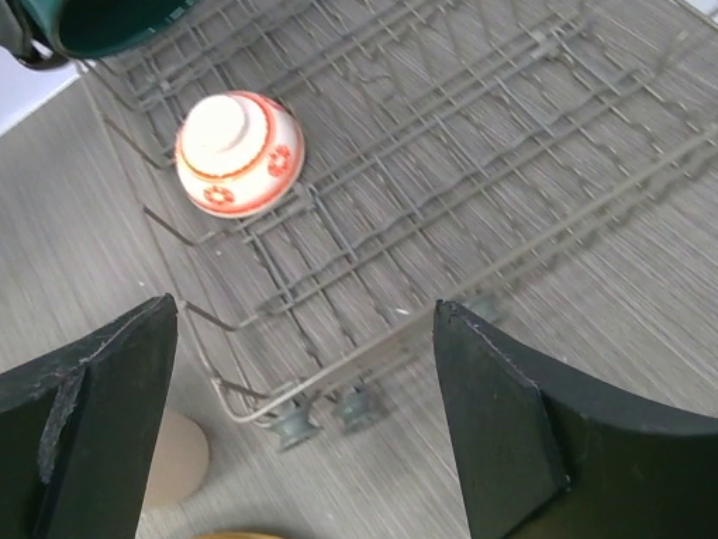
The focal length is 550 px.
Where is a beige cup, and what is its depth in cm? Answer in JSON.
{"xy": [179, 466], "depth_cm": 34.3}
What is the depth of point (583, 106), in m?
0.421
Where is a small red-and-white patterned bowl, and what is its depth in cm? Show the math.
Location: (240, 144)
Edges: (176, 154), (304, 154)
Size in the image = 304 − 176 = 128 px
Actual size ≈ 10.4 cm
Distance from the camera = focal length × actual size / size in the image = 550 × 10.4 / 128 = 44.7 cm
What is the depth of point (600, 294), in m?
0.368
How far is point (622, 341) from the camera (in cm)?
35.3
